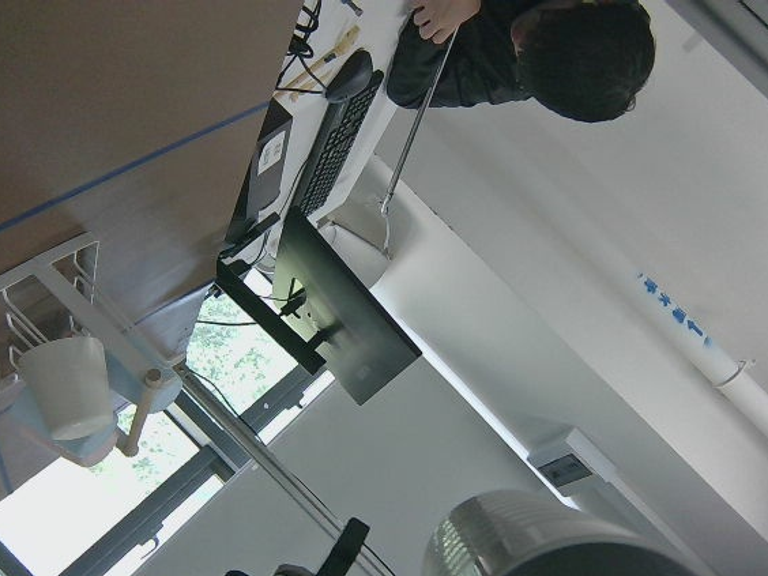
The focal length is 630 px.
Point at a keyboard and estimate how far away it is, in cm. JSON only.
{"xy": [341, 123], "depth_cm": 125.3}
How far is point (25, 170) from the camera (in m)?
0.52
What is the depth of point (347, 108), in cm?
121.2
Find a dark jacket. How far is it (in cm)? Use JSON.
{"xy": [481, 67], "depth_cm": 130.9}
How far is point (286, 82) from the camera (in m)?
0.98
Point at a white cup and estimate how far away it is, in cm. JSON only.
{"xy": [63, 371], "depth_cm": 59.1}
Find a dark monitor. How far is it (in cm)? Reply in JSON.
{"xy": [362, 346], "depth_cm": 113.5}
